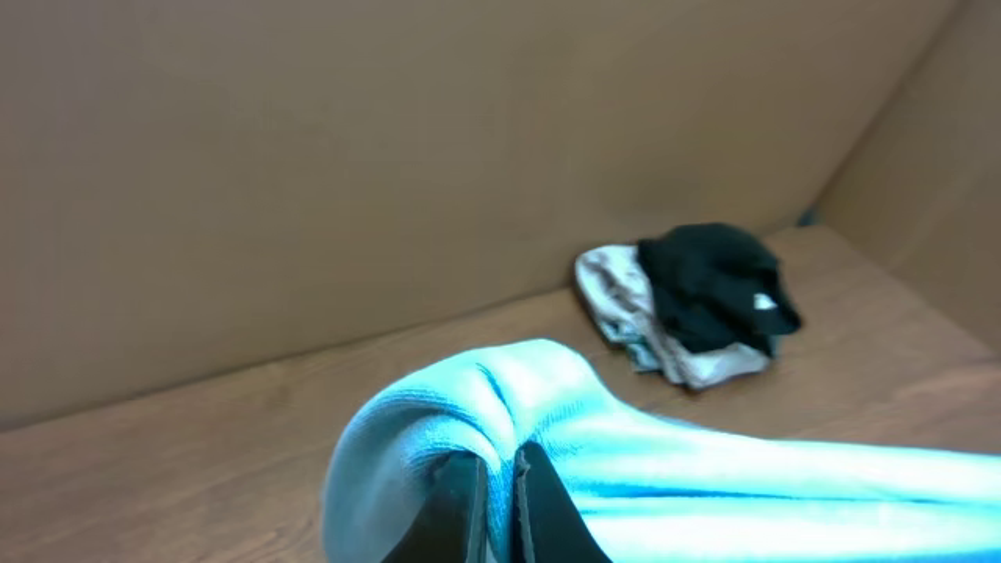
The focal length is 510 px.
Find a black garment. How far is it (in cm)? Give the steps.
Location: (707, 265)
Edge pixels: (657, 316), (777, 272)
Span in the image = √((777 - 657)² + (316 - 272)²) = 128 px
Real span ≈ 18.5 cm
Distance = focal length × real span / span in the image = 510 × 18.5 / 128 = 73.7 cm
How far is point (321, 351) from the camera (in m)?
0.789
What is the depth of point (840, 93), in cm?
82.6
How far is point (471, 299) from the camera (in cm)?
84.0
